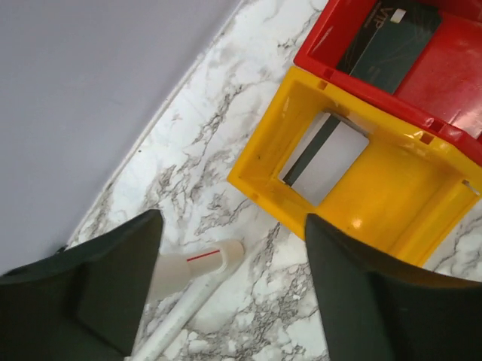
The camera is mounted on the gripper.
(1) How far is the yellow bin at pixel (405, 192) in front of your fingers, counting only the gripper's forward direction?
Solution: 9.1 centimetres more.
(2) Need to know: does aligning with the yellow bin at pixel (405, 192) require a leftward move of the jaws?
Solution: No.
